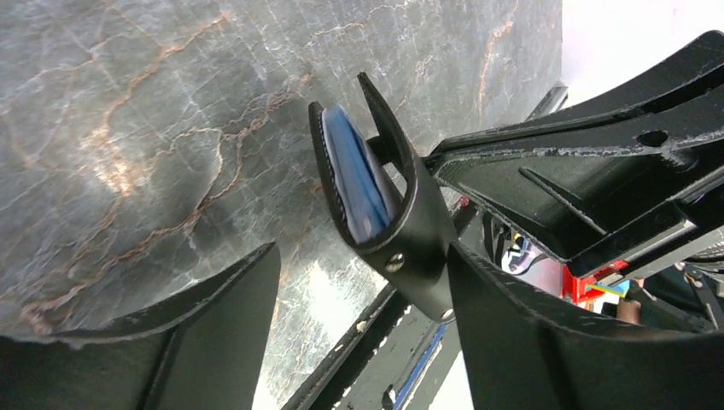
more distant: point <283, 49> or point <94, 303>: point <283, 49>
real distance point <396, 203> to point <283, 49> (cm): 9.2
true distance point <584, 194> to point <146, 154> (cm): 17.5
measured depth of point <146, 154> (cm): 12.1
